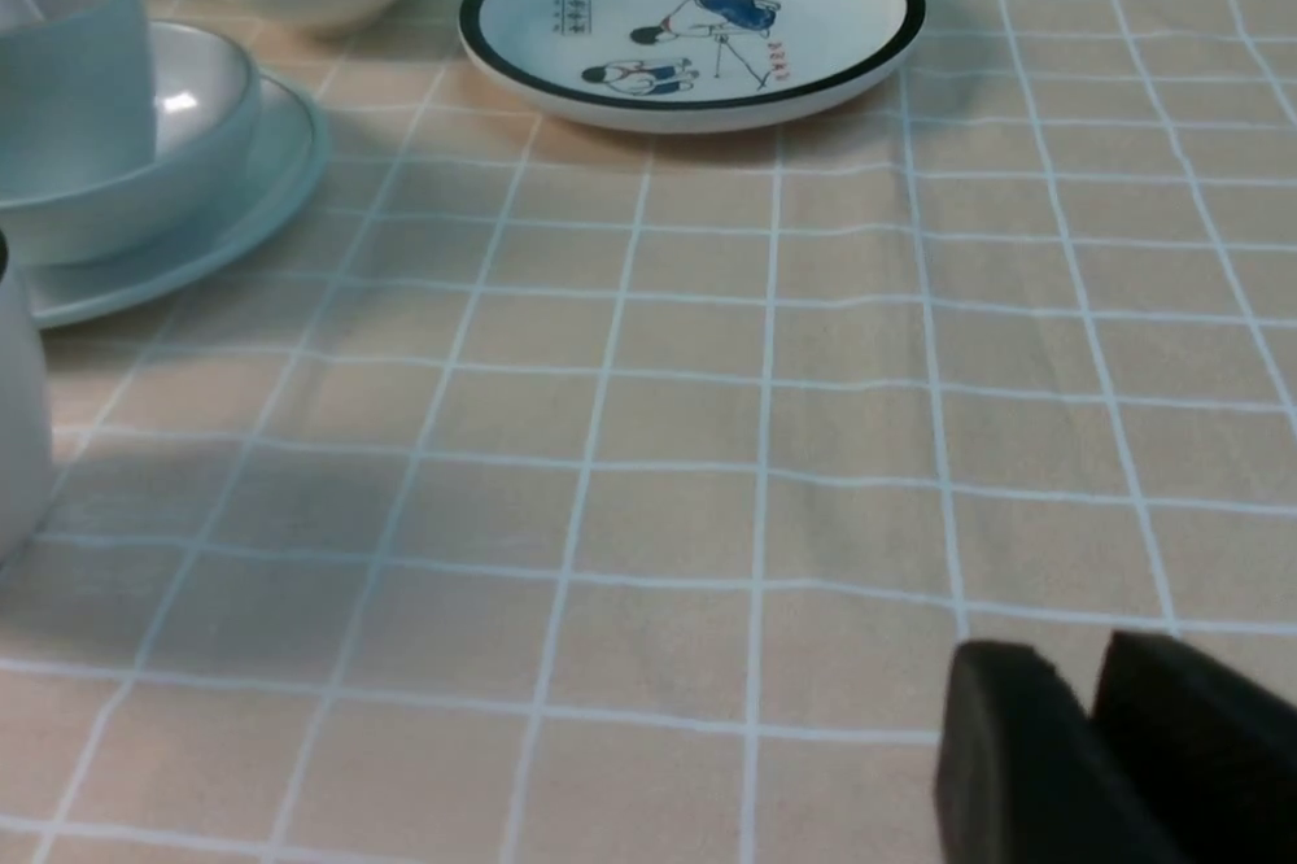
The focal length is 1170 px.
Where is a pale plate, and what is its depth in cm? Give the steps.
Pixel: (660, 31)
Edges: (461, 31), (918, 31)
Size in pixels = 918 - 461 = 457 px
Real size ≈ 18.3 cm
Depth = focal length · real size / size in pixels = 1170 · 18.3 / 457 = 46.9 cm
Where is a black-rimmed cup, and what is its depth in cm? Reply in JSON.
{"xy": [38, 90], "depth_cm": 34.8}
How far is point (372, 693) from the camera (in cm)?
27.2
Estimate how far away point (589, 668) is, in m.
0.276
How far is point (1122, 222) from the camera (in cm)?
40.5
